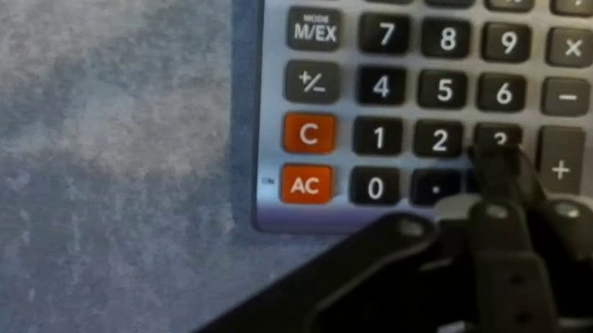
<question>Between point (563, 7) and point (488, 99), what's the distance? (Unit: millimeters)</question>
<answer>~33 mm</answer>
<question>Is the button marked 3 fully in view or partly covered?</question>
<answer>It is partly covered.</answer>
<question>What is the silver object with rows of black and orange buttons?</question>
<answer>It is a calculator.</answer>
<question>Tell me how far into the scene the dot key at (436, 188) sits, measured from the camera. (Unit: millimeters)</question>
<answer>~171 mm</answer>
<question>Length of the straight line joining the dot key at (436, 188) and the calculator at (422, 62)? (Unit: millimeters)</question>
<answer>~36 mm</answer>
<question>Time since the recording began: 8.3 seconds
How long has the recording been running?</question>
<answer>It has been running for 8.3 seconds.</answer>
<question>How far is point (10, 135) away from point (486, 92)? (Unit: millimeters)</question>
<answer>~133 mm</answer>
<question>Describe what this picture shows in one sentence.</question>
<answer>A dark gripper reaches over the lower right keys of a silver calculator lying on a mottled blue-grey surface.</answer>
